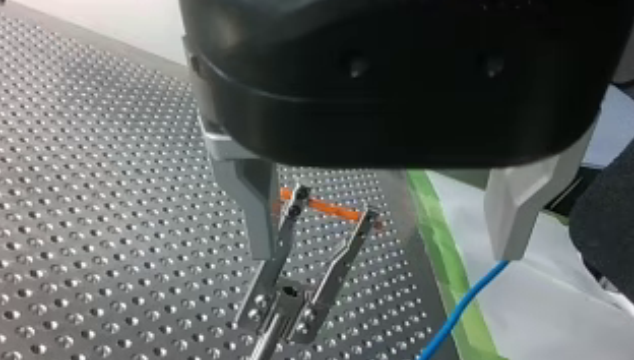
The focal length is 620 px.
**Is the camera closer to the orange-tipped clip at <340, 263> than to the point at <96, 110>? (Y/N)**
Y

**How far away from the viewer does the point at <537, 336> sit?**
56 centimeters

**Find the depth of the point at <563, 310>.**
66 centimeters

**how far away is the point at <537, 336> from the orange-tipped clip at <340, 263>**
41 centimeters

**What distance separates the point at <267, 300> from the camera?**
23 centimeters

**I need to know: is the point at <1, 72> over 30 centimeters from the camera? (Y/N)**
Y

